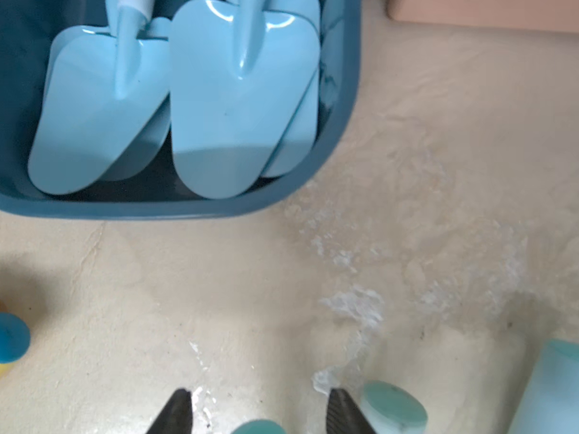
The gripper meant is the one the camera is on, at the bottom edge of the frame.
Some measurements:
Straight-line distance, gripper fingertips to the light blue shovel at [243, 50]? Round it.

Roughly 6in.

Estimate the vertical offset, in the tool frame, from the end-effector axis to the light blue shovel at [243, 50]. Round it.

Up 4in.

